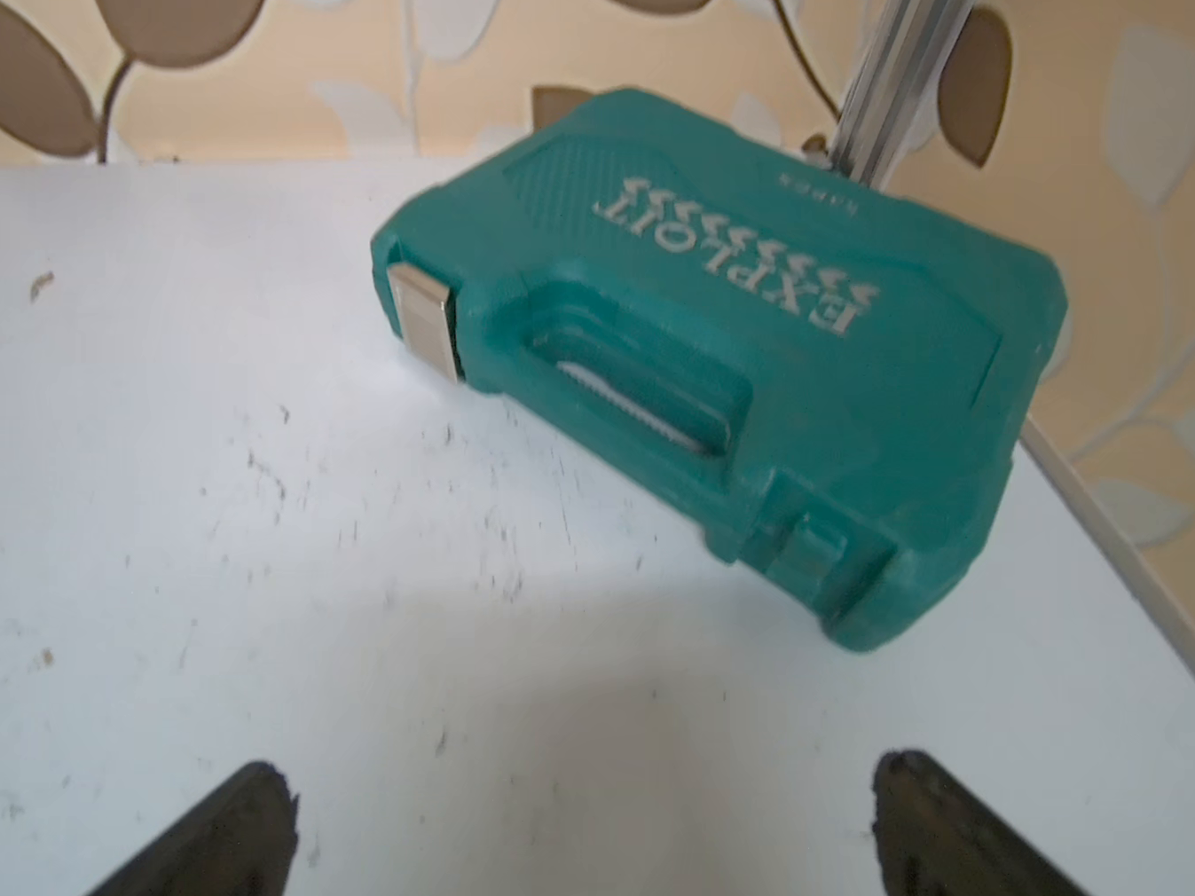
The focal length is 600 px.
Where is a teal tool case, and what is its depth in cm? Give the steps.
Pixel: (787, 341)
Endpoints: (504, 151), (1002, 491)
Size in pixels = √((1002 - 504)² + (491 - 151)²) = 603 px
True size ≈ 23.6 cm
Distance from the camera = focal length · true size / size in pixels = 600 · 23.6 / 603 = 23.5 cm
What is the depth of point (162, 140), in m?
0.35
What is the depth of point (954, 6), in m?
0.34
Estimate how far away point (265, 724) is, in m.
0.18
